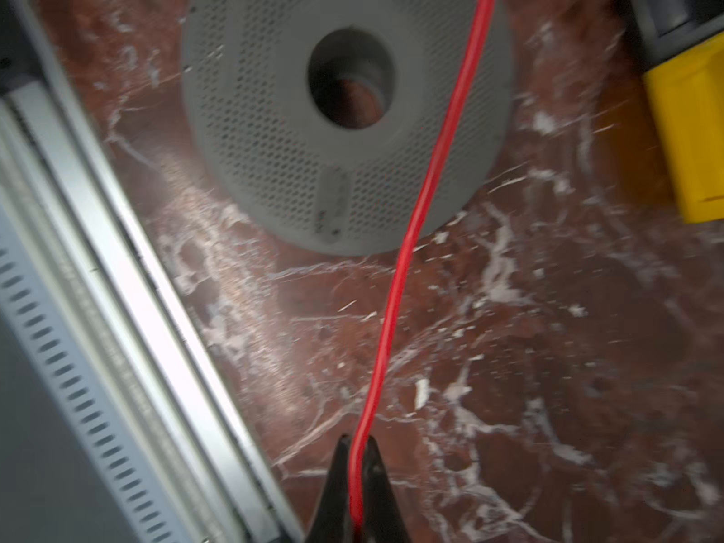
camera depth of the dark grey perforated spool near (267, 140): 18 centimeters
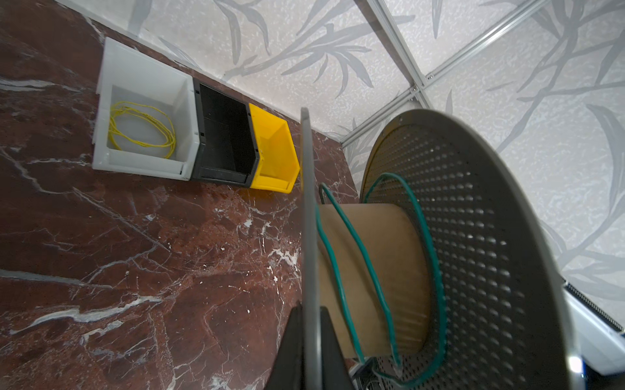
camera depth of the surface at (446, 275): 11 centimeters
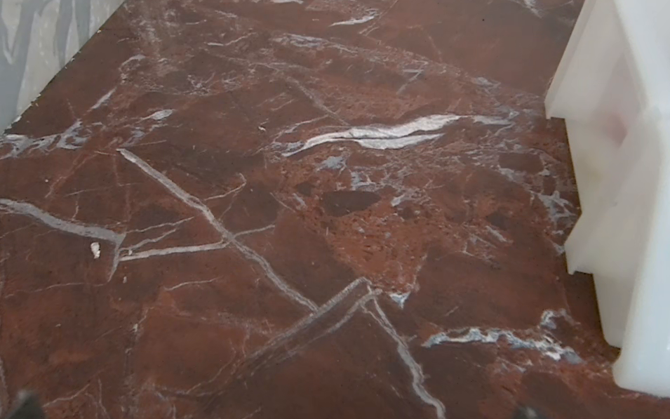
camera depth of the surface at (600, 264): 19 centimeters
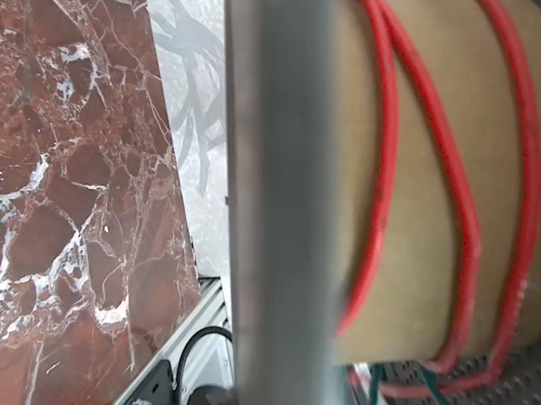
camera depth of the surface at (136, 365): 57 centimeters
